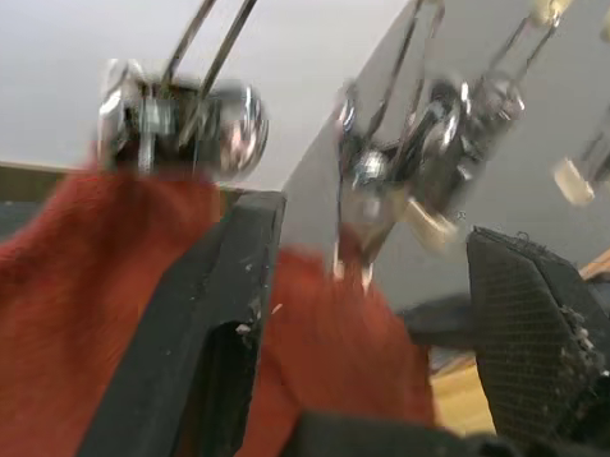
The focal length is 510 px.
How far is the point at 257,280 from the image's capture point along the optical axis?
72mm

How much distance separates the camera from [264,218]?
0.086 m

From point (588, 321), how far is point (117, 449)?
0.062 m

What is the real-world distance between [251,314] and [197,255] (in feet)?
0.052

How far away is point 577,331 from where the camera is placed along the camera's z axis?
68 mm

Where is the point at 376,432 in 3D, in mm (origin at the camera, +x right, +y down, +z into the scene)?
(6, 18, 46)

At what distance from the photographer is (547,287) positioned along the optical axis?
7.6cm

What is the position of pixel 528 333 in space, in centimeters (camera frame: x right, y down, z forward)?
(3.4, 1.6, 7.6)

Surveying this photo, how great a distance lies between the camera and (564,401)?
0.066 m

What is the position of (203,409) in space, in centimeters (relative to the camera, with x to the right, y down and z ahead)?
(-1.3, 2.3, 6.6)

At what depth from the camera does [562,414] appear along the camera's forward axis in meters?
0.066

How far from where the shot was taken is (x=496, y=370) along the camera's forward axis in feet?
0.279

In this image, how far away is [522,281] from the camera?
0.081 metres

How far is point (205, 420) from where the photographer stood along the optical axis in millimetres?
68
